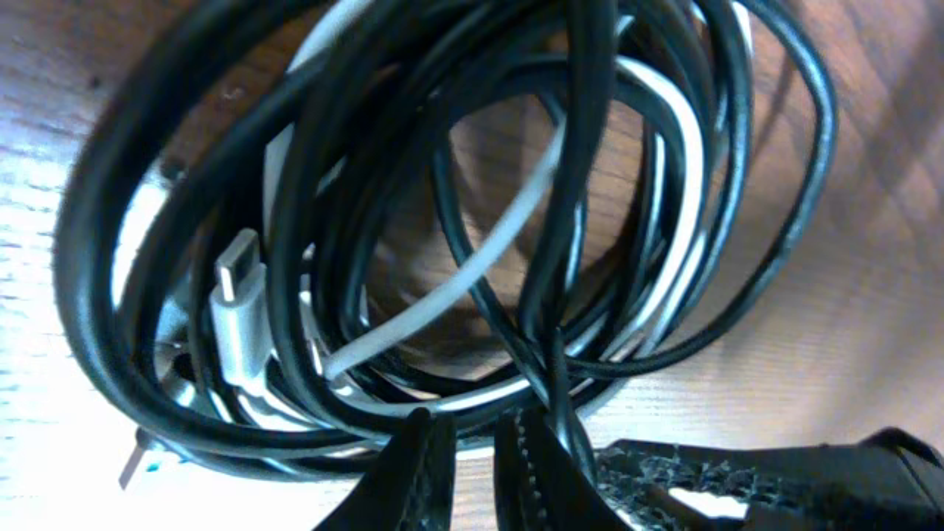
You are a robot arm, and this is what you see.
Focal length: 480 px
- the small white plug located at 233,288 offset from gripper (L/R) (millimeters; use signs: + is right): -37
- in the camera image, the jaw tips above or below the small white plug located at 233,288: below
